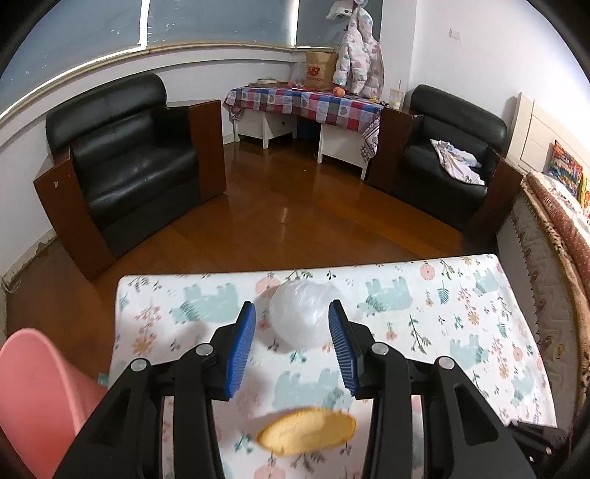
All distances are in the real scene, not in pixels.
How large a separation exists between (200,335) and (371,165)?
4.584 ft

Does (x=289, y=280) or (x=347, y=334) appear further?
(x=289, y=280)

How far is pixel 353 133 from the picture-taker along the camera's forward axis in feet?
4.269

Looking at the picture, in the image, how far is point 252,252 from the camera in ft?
3.074

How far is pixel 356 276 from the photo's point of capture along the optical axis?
0.226 metres

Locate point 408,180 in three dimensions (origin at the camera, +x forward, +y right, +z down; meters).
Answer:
(1.168, 0.673, -0.408)

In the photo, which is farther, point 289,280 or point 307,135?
point 307,135

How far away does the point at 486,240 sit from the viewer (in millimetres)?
980

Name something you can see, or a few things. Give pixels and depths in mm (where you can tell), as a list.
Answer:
- table (460, 331): 190 mm
- patterned tablecloth (423, 294): 223 mm
- checked cover (305, 103): 1316 mm
- pink chair (40, 397)
- black armchair (133, 162): 802 mm
- wooden floor (288, 217): 1114 mm

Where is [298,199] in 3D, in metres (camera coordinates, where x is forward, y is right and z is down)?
(1.236, 0.026, -0.279)

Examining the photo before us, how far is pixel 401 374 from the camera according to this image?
2.38 inches

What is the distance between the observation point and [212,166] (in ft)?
3.429

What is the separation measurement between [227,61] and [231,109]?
0.473 m

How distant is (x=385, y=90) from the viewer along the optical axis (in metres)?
1.347

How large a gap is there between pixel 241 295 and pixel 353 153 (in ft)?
4.791

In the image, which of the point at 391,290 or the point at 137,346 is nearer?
the point at 137,346

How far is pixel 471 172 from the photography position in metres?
0.929

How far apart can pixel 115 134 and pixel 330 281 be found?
1347 mm
